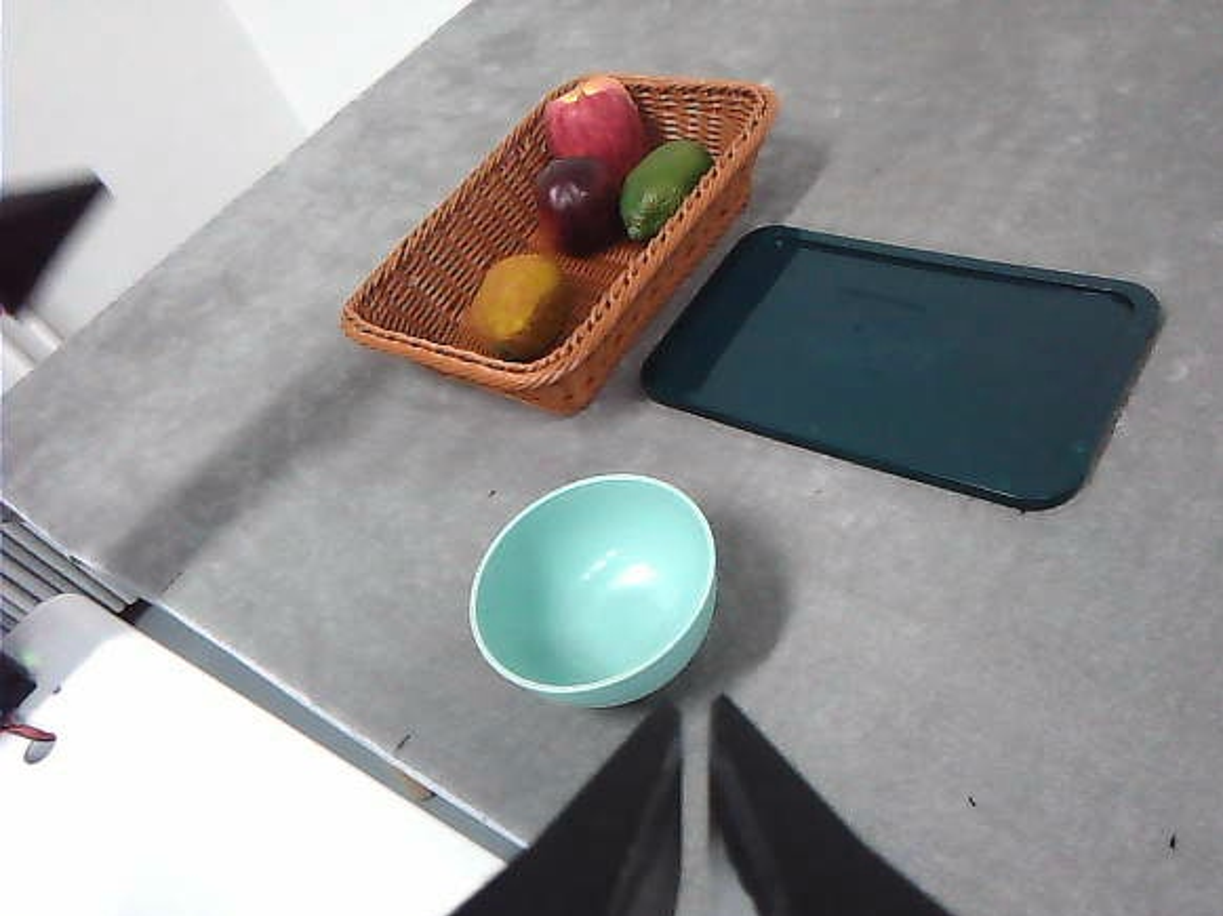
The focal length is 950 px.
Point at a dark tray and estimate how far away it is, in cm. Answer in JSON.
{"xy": [904, 361], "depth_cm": 54.5}
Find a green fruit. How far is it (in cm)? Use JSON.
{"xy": [664, 184], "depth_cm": 61.7}
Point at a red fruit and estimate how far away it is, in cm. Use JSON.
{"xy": [596, 121], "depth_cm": 66.1}
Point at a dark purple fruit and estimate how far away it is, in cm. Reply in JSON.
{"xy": [571, 198], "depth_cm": 63.1}
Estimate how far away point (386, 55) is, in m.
1.27
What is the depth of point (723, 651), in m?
0.47
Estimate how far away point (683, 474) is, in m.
0.54
